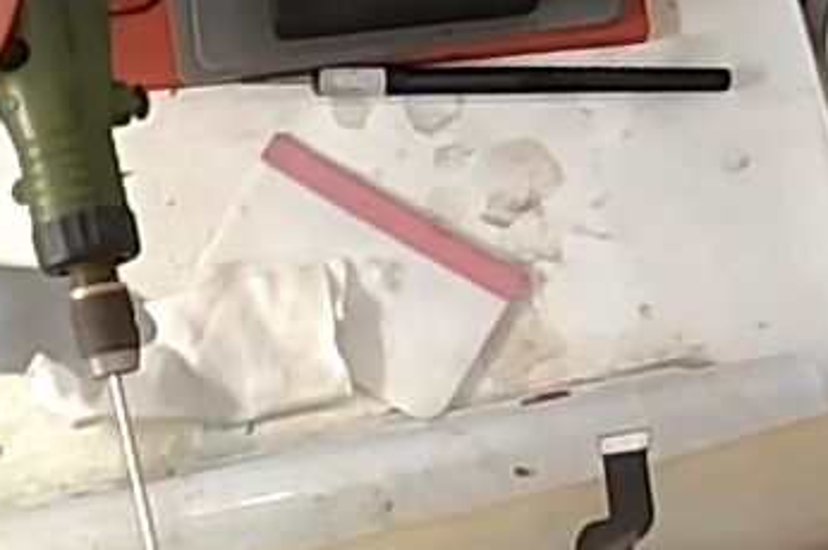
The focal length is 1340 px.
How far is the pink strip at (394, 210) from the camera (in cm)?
37.4
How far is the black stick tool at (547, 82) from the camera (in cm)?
38.0
